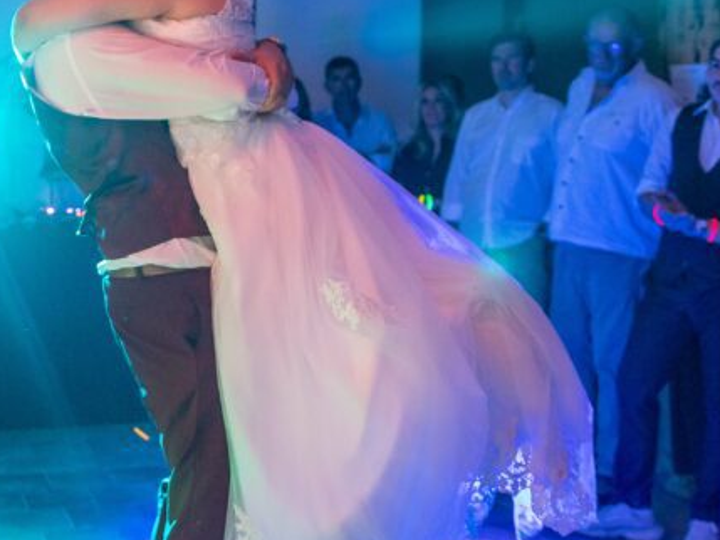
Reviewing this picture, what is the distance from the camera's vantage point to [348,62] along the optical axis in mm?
7219

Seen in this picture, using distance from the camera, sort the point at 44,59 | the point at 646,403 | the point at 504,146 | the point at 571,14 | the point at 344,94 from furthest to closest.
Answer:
1. the point at 571,14
2. the point at 344,94
3. the point at 504,146
4. the point at 646,403
5. the point at 44,59

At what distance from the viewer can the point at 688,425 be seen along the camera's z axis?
4659mm

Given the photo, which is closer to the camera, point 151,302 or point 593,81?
point 151,302

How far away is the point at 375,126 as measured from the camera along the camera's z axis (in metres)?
7.31

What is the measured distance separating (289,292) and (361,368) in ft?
0.56

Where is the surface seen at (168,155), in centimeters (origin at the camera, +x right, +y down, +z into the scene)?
(-33, -20, 206)

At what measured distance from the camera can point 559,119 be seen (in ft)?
16.1

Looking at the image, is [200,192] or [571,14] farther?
[571,14]

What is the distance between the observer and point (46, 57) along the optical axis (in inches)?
76.4

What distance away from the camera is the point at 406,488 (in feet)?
6.70

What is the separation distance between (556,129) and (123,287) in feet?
10.1

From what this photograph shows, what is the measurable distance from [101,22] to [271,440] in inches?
29.1

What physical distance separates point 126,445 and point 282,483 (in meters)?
3.54

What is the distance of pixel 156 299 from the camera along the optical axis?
6.81 ft

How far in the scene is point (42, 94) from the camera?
1973 mm

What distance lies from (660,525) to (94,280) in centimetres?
284

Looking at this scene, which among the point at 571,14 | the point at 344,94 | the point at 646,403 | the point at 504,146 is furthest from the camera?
the point at 571,14

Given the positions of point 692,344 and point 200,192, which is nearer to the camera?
point 200,192

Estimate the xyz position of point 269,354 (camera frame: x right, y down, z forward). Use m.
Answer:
(-0.15, 0.14, 2.01)

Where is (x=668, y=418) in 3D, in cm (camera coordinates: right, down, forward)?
(114, 55, 473)

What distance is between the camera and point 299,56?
24.9ft

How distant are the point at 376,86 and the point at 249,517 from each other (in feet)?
19.7
